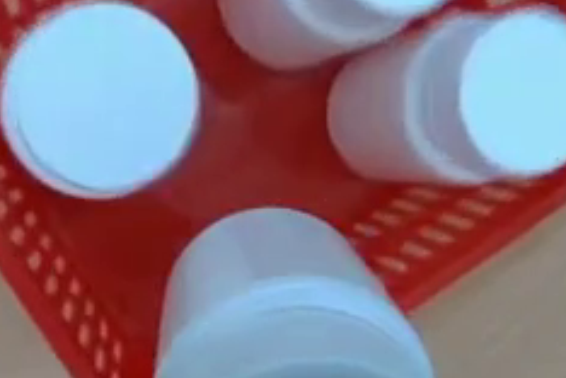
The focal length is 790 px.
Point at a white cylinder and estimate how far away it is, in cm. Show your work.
Pixel: (465, 105)
Endpoints: (455, 15), (472, 181)
Size in the image = √((472 − 455)² + (181 − 15)²) = 167 px
True size ≈ 3.7 cm
Distance = focal length × true size / size in the image = 790 × 3.7 / 167 = 17.5 cm
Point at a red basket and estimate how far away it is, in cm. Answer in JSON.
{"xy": [83, 287], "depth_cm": 19.5}
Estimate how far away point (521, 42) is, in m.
0.167
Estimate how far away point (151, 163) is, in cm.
15.1
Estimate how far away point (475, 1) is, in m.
0.207
